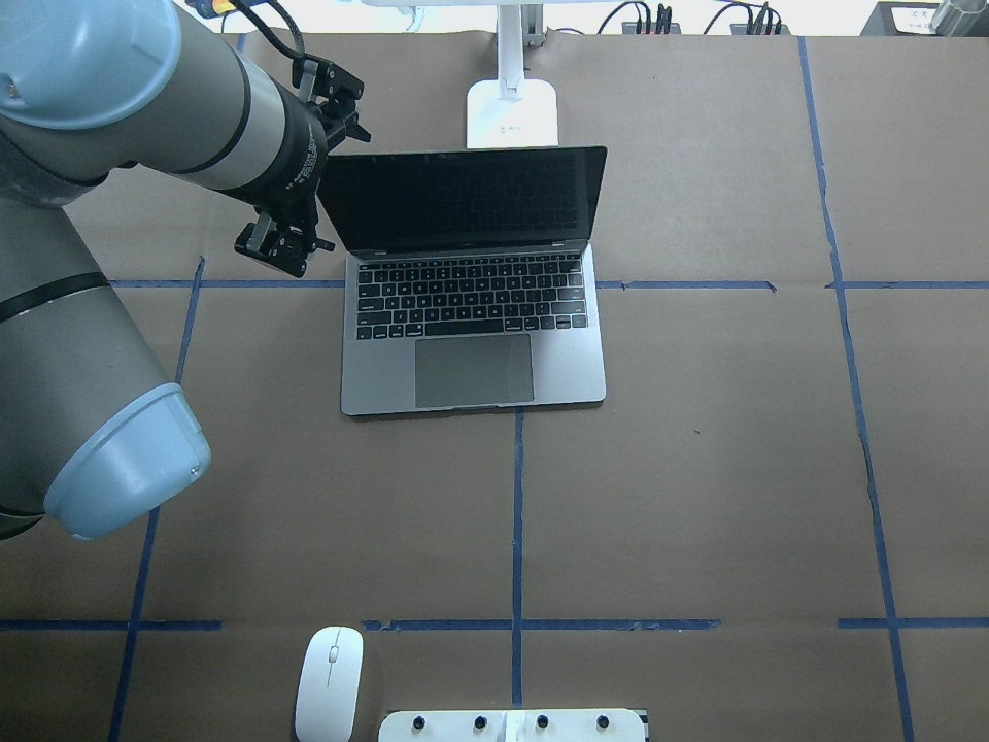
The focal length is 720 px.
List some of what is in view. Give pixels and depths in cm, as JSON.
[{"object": "grey laptop", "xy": [466, 277], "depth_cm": 89.3}, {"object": "metal cylinder on box", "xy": [951, 18], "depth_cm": 107.7}, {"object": "white computer mouse", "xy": [329, 687], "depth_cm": 71.0}, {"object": "white desk lamp", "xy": [513, 109], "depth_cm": 96.8}, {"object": "usb hub with cables", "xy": [662, 24], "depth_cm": 112.8}]
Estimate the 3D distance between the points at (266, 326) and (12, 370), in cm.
57.4
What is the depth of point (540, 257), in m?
0.901
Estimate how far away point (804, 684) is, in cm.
73.8
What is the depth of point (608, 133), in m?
0.983
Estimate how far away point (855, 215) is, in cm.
93.7
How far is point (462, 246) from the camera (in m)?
0.902
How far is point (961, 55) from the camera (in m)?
1.032
